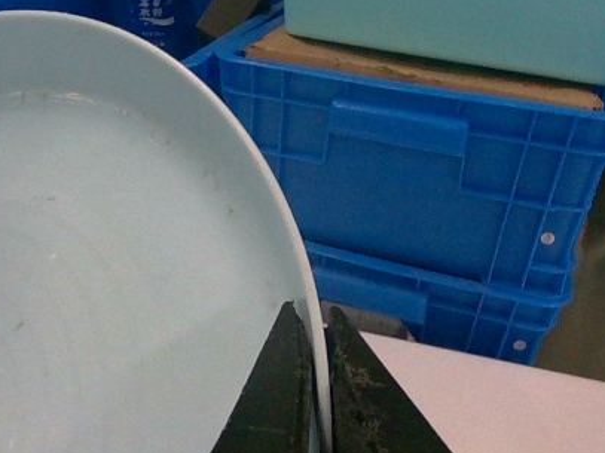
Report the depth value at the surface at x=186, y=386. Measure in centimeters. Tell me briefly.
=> The surface at x=186, y=386 is at a depth of 11.0 cm.
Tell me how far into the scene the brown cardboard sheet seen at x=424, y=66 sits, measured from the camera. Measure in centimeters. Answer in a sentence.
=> The distance from the camera to the brown cardboard sheet seen at x=424, y=66 is 52.9 cm.
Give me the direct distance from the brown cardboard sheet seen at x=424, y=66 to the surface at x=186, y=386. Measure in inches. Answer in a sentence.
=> The estimated distance from the surface at x=186, y=386 to the brown cardboard sheet seen at x=424, y=66 is 18.5 in.
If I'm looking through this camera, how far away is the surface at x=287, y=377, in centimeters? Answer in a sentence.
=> Looking through the camera, the surface at x=287, y=377 is about 8.0 cm away.
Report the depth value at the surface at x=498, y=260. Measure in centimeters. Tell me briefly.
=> The surface at x=498, y=260 is at a depth of 50.3 cm.
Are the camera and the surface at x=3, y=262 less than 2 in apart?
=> No.
